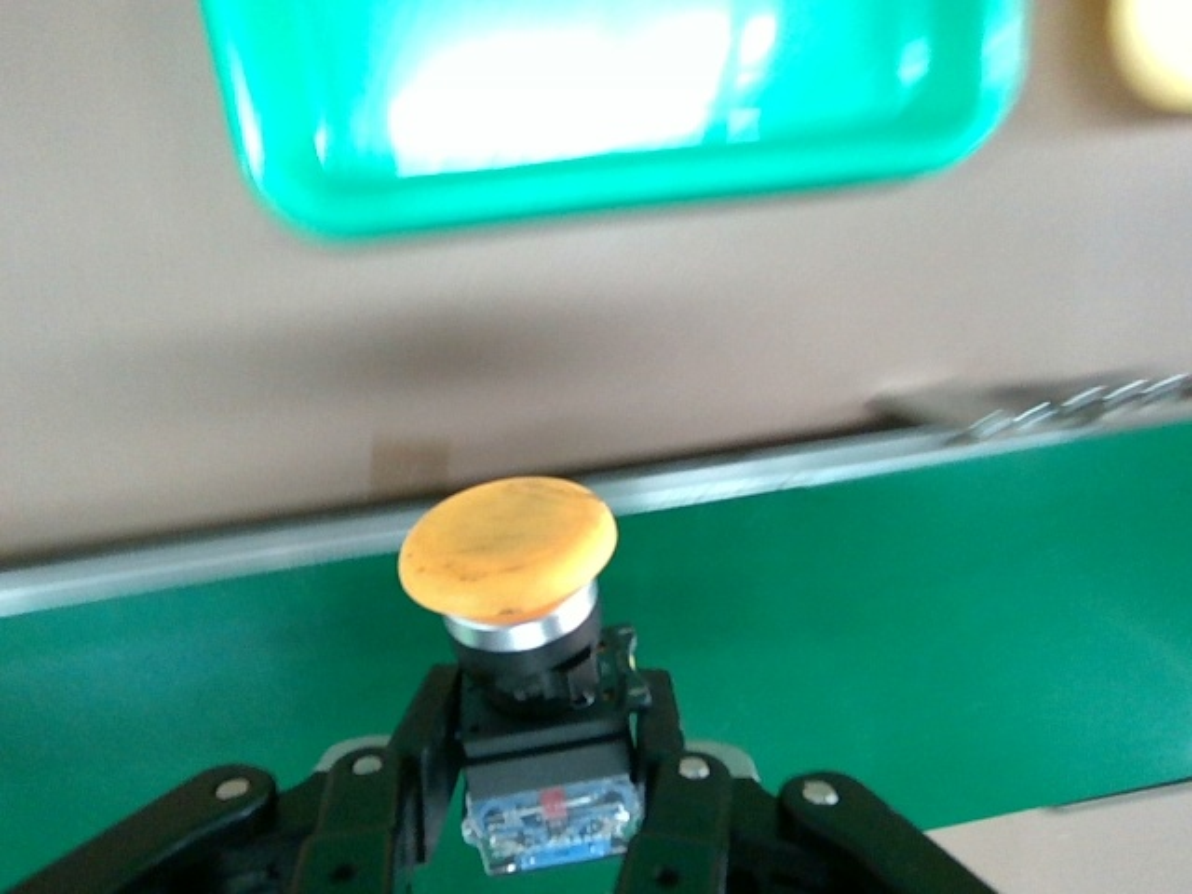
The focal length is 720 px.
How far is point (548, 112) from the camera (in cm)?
24.7
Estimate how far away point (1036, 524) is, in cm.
23.8
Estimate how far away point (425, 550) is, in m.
0.132
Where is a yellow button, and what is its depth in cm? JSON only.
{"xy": [507, 548], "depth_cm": 13.0}
